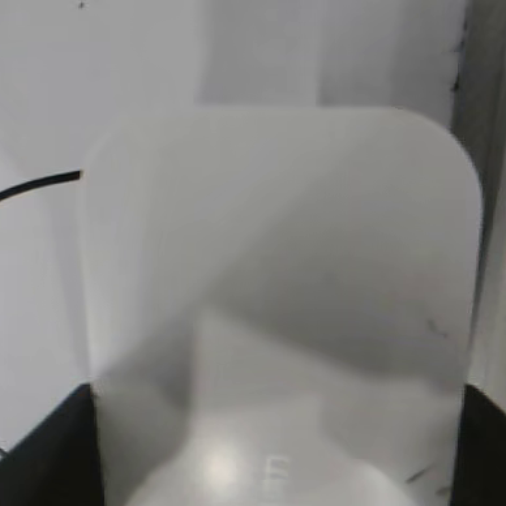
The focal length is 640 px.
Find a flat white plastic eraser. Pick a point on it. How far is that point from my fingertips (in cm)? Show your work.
Where the fingertips would meet: at (274, 423), depth ≈ 12.1 cm
Flat white plastic eraser: at (278, 327), depth ≈ 10.0 cm
Forward = object depth − fingertip depth = 10.0 − 12.1 = -2.1 cm
Right of the fingertips ≈ 0.1 cm
Down from the fingertips ≈ -1.9 cm
Distance = √(forward² + right² + down²) = √((-2.1)² + 0.1² + (-1.9)²) = 2.8 cm
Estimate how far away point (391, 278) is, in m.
0.10
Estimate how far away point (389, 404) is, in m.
0.10
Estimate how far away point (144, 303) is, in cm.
10.0
